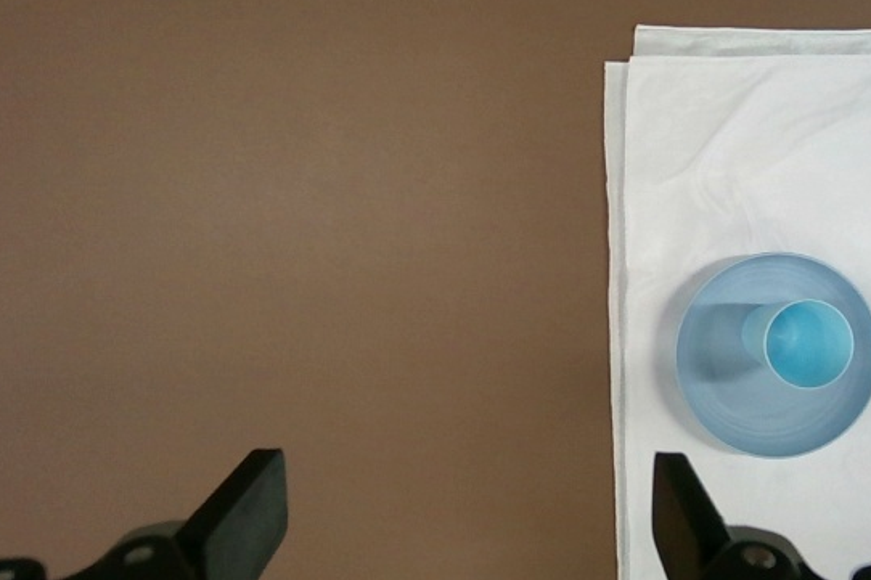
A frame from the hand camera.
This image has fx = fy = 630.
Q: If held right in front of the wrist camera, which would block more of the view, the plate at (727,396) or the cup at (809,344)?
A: the plate
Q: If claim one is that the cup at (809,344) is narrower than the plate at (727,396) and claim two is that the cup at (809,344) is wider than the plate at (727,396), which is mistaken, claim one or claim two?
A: claim two
